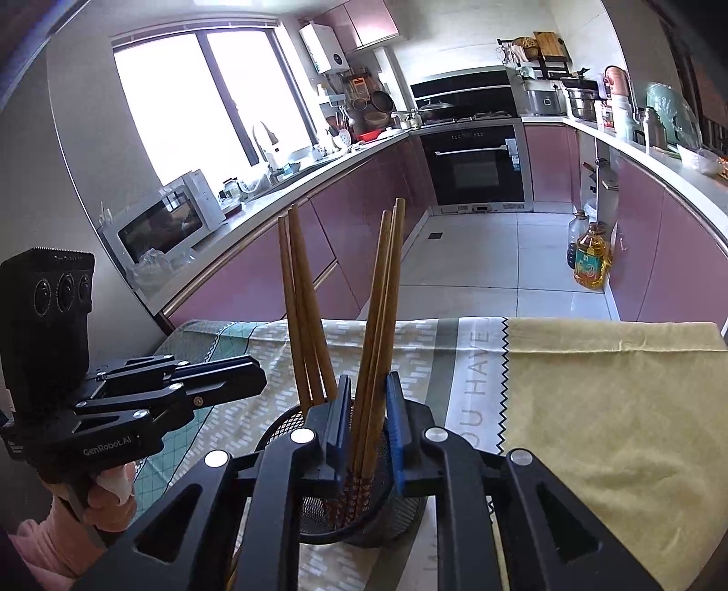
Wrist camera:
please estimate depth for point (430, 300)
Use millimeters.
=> 1492 millimeters
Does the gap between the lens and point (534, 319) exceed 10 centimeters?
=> Yes
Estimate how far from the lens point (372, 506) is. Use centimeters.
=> 10.6 centimeters
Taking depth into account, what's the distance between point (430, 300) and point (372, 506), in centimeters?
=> 143.9 centimeters
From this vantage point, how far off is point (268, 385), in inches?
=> 12.5 inches
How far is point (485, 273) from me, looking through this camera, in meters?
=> 1.492 meters
